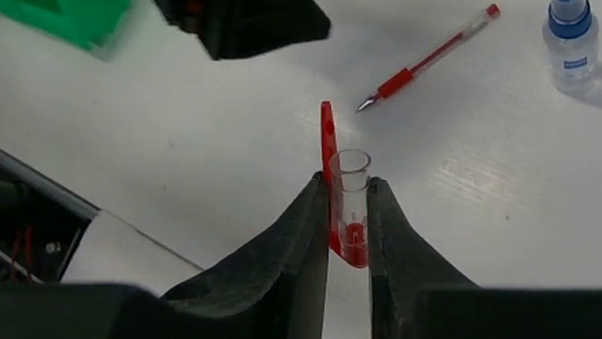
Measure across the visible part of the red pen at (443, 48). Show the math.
Real size ≈ 13.7 cm
Endpoints: (357, 111), (499, 8)
Apparent size = √((499 − 357)² + (111 − 8)²) = 175 px
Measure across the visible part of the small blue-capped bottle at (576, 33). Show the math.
Real size ≈ 3.0 cm
Endpoints: (543, 33), (598, 33)
Apparent size = 598 − 543 = 55 px
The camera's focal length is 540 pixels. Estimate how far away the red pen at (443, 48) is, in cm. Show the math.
Depth = focal length × real size / apparent size = 540 × 13.7 / 175 = 42.3 cm
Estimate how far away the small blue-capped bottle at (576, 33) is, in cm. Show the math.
Depth = focal length × real size / apparent size = 540 × 3.0 / 55 = 29.5 cm
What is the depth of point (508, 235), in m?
0.38
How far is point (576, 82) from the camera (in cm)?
35.9
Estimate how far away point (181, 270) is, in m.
0.46
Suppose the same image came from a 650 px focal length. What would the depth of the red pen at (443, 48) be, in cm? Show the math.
Depth = focal length × real size / apparent size = 650 × 13.7 / 175 = 50.9 cm
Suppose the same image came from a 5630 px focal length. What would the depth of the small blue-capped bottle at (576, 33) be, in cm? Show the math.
Depth = focal length × real size / apparent size = 5630 × 3.0 / 55 = 307.1 cm
